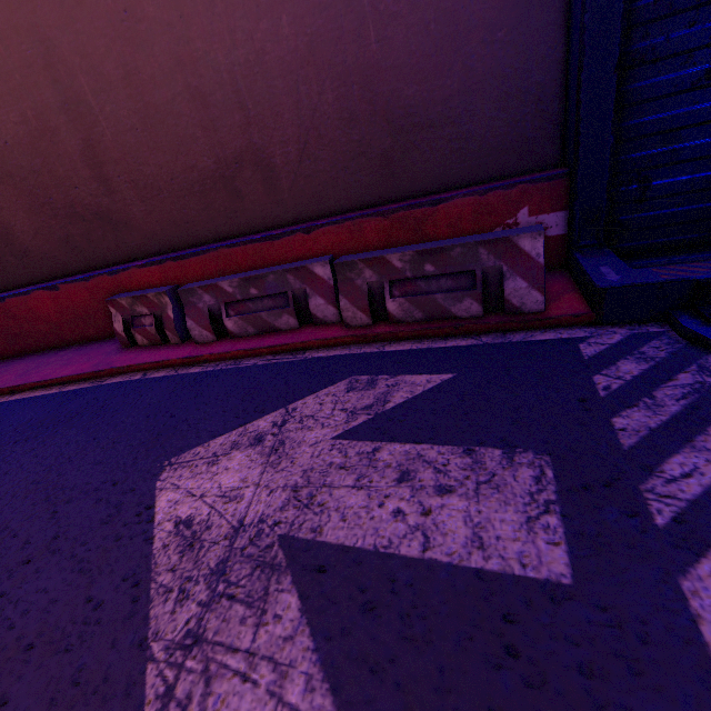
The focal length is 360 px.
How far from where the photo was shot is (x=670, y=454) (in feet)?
7.38

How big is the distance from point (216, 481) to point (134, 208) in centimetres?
604

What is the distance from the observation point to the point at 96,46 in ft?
18.0

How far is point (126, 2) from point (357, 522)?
762 cm

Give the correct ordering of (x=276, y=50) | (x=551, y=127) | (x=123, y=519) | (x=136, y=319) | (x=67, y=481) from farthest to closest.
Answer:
1. (x=136, y=319)
2. (x=276, y=50)
3. (x=551, y=127)
4. (x=67, y=481)
5. (x=123, y=519)

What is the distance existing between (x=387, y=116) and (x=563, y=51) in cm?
230

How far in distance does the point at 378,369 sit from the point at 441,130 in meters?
3.75

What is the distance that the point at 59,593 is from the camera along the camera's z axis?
2355 millimetres

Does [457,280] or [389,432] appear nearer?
[389,432]

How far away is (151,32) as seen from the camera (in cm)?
529

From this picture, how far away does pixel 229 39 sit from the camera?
17.0ft

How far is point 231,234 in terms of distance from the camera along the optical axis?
660cm

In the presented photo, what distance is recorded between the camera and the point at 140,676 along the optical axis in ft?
5.96

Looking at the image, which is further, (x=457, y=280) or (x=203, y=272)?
(x=203, y=272)

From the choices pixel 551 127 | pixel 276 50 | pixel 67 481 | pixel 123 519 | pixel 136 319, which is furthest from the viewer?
pixel 136 319

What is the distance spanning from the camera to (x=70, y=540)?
9.04 ft

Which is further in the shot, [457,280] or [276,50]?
[276,50]

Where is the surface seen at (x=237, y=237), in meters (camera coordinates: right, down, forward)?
(-2.20, -2.20, 6.60)

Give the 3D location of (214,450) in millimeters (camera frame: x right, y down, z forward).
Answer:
(-1329, 898, 3361)

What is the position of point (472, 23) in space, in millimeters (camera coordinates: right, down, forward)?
(1491, -4220, 4523)

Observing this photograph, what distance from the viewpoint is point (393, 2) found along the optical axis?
15.1ft

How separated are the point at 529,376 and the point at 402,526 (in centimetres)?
190

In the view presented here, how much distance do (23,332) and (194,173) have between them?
5081mm
